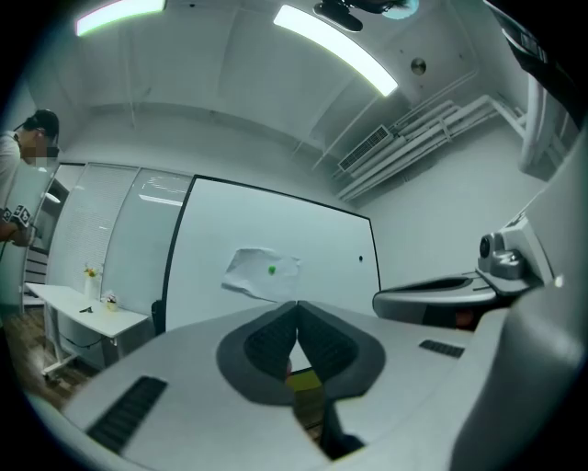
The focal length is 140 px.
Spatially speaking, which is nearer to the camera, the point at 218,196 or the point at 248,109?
the point at 218,196

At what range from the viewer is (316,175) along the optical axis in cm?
227.7

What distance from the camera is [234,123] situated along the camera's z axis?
171.2 centimetres

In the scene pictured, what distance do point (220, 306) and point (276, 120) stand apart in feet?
7.180

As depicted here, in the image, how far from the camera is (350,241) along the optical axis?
830 mm

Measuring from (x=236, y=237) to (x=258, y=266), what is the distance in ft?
0.489

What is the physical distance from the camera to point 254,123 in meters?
1.758

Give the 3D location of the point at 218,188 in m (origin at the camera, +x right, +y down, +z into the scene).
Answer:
(-0.353, -0.214, 0.575)

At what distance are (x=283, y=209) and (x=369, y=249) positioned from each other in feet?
2.154

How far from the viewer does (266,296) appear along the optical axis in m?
0.524

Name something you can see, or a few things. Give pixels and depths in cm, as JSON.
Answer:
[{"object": "whiteboard", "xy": [321, 247], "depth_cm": 71.6}, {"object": "small green magnet", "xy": [273, 269], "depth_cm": 57.3}]

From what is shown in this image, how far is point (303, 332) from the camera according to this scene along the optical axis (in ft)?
0.314

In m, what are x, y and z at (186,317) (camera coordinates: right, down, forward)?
(-0.384, 0.295, 0.371)

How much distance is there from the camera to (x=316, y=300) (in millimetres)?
611

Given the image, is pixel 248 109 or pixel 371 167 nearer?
pixel 248 109

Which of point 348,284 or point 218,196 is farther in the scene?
point 348,284

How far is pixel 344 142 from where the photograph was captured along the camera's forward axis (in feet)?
6.155

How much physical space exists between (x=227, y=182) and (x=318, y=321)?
27.24 inches
